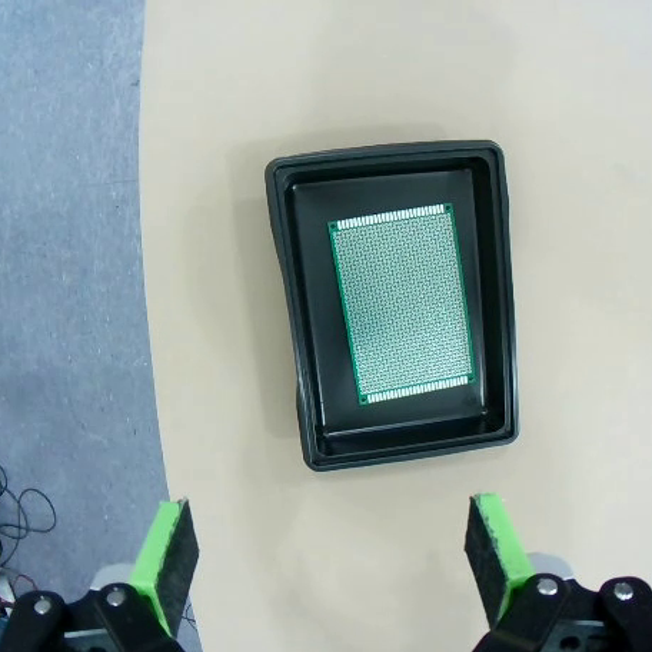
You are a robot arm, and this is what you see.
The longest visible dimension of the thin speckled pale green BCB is 4.7 inches.
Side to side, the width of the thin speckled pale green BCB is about 3.1 inches.
